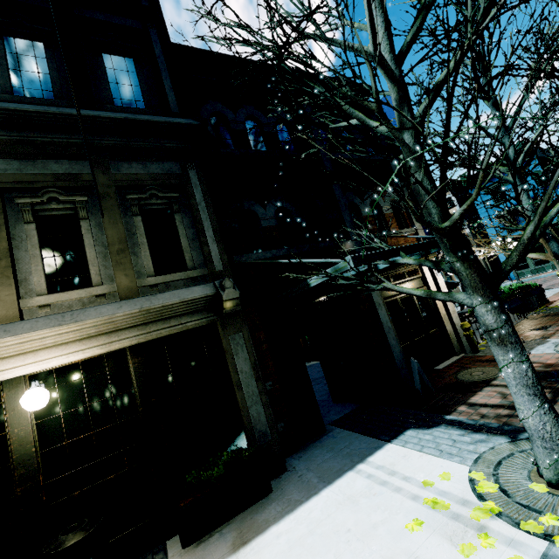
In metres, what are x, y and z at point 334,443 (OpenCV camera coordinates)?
(1.12, 3.31, 5.64)

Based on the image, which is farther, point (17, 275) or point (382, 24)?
point (17, 275)

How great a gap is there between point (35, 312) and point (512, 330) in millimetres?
6584

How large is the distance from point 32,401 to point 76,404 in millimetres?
649

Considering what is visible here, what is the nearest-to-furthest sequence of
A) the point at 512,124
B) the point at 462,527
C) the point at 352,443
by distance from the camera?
the point at 462,527 < the point at 352,443 < the point at 512,124

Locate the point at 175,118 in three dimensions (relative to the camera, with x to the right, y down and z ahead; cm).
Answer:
(-224, -349, 605)

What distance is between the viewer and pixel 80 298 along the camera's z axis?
182 inches

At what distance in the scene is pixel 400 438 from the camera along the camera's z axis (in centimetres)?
507

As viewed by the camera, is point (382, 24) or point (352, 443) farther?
point (352, 443)

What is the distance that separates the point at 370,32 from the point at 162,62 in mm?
5230

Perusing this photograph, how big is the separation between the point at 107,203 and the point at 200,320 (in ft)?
8.84

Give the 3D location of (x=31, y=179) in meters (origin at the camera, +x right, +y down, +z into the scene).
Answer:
(-4.13, -1.67, 4.66)

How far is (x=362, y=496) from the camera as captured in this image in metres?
3.88

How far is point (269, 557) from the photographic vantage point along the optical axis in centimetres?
334

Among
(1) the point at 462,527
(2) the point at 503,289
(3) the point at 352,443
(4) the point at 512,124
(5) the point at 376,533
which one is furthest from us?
(2) the point at 503,289

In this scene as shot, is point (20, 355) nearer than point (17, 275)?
Yes

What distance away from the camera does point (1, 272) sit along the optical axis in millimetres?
4160

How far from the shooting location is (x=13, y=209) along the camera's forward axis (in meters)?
4.61

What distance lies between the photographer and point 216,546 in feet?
12.5

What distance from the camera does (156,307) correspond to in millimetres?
4734

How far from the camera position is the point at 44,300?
4387 millimetres

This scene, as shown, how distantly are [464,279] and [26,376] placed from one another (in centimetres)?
616

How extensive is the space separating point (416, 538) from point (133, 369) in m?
4.42
